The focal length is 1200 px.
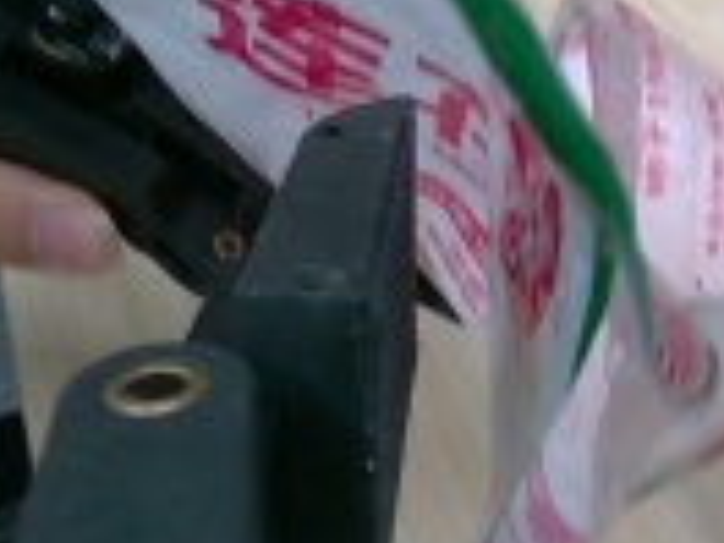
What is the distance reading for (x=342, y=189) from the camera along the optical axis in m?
0.086

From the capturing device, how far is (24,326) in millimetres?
361

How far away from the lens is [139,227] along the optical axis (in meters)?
0.217

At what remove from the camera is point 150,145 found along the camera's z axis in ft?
0.694

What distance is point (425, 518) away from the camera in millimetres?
296

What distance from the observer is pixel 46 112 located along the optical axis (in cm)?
20.7

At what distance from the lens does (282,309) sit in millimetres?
74

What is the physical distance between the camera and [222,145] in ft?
0.694

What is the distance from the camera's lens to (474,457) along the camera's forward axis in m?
0.301
